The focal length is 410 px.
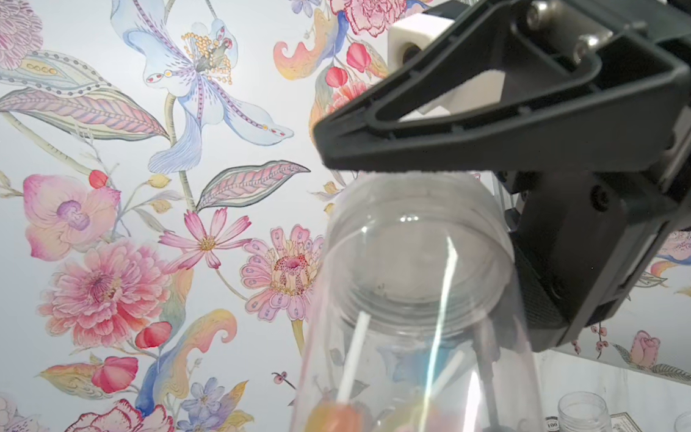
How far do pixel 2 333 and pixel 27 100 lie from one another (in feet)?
0.757

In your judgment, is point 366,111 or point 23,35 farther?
point 23,35

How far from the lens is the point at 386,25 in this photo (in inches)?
29.48

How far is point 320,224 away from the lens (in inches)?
26.13

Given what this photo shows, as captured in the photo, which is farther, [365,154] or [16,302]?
[16,302]

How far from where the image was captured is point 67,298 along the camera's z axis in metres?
0.513

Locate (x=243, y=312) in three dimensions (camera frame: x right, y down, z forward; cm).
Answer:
(-13.6, 12.7, 59.8)

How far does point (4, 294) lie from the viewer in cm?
49.0

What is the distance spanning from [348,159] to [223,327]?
0.540 metres

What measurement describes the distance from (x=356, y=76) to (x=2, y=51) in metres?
0.429

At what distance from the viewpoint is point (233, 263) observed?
1.964 feet

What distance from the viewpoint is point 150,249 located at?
0.554 m

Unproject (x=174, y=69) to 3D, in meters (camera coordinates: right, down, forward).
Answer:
(-0.209, -0.172, 0.585)

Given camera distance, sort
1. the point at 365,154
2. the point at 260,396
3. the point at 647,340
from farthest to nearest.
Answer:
the point at 647,340 → the point at 260,396 → the point at 365,154

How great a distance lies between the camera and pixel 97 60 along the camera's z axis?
54.7cm

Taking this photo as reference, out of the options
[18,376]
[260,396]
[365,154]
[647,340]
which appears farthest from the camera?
[647,340]

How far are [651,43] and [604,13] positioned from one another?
14 millimetres

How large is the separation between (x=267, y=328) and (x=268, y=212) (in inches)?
6.19

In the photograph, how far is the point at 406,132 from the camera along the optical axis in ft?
0.299

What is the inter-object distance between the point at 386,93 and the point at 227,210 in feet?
1.728

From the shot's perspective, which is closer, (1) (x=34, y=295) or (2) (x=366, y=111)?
(2) (x=366, y=111)

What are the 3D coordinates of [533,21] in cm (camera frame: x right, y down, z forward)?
(4.8, -4.7, 10.1)

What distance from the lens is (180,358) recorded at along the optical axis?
558 mm
